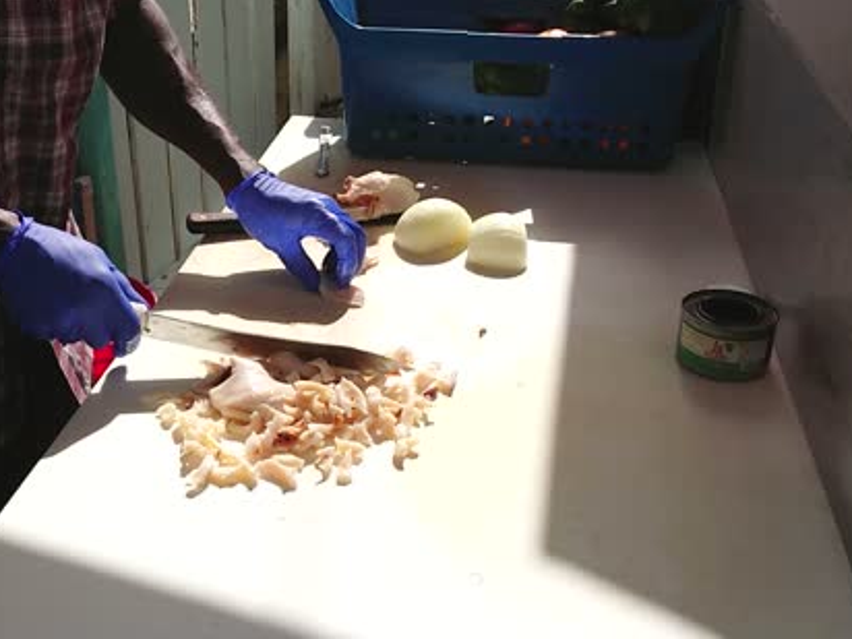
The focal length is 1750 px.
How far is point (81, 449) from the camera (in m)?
1.448
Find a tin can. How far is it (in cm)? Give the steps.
Pixel: (726, 333)
Endpoints: (679, 331), (772, 338)
Span in pixels = √((772 - 679)² + (338 - 331)²) = 93 px
Physical span ≈ 8.1 cm
Distance = focal length × physical span / span in pixels = 1750 × 8.1 / 93 = 152.4 cm
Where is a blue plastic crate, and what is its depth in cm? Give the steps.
Pixel: (559, 75)
Endpoints: (344, 58), (687, 92)
Span in pixels = √((687 - 344)² + (92 - 58)²) = 345 px
Physical span ≈ 40.2 cm
Distance = focal length × physical span / span in pixels = 1750 × 40.2 / 345 = 203.9 cm
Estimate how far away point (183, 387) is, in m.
1.544
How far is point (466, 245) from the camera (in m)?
1.819
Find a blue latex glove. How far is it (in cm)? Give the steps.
Pixel: (65, 288)
Endpoints: (3, 249), (137, 336)
Span in pixels = √((137 - 3)² + (336 - 249)²) = 160 px
Physical span ≈ 14.0 cm
Distance = focal length × physical span / span in pixels = 1750 × 14.0 / 160 = 153.1 cm
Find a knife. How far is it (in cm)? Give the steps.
Pixel: (261, 344)
Endpoints: (143, 325), (404, 367)
Span in pixels = √((404 - 143)² + (367 - 325)²) = 264 px
Physical span ≈ 23.9 cm
Distance = focal length × physical span / span in pixels = 1750 × 23.9 / 264 = 158.4 cm
